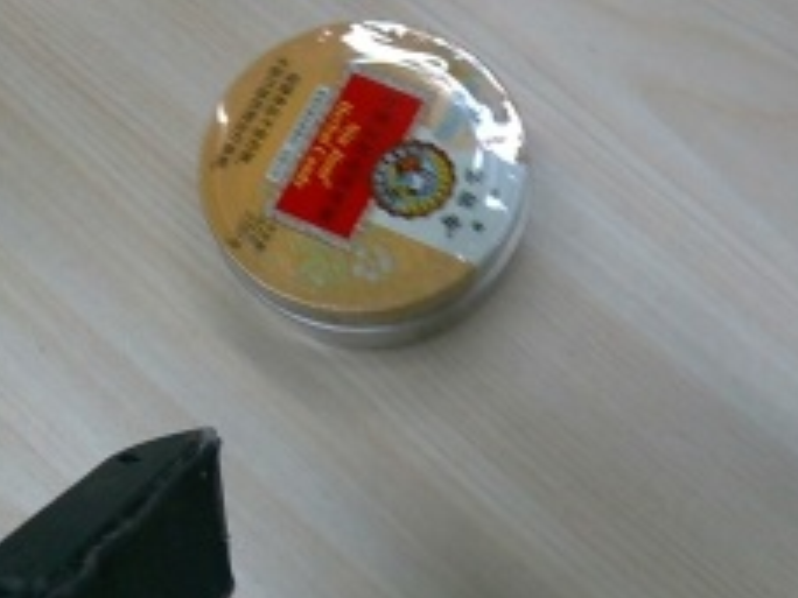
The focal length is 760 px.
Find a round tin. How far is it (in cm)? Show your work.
Position in the image: (362, 169)
Endpoints: (220, 105), (511, 251)
Span in pixels = √((511 − 220)² + (251 − 105)²) = 326 px
Physical span ≈ 7.2 cm
Distance = focal length × physical span / span in pixels = 760 × 7.2 / 326 = 16.8 cm
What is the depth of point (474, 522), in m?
0.165
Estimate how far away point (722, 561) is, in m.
0.164
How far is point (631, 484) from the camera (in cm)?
16.7
